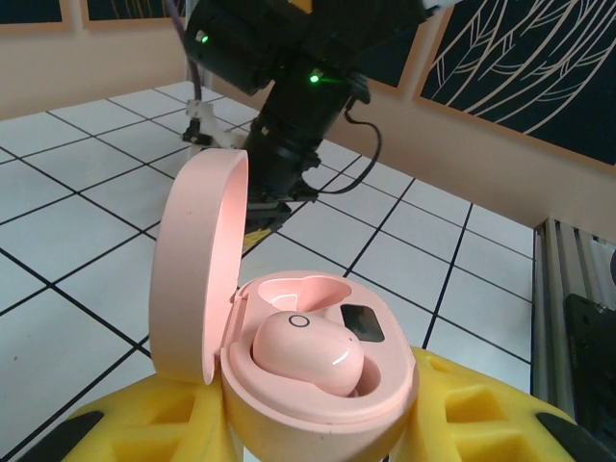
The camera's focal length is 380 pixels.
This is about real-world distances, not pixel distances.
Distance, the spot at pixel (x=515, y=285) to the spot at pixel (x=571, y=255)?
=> 15.9 cm.
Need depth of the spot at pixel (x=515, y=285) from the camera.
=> 46.2 cm.
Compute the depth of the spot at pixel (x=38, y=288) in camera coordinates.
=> 31.6 cm.
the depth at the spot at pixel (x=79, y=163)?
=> 46.9 cm.
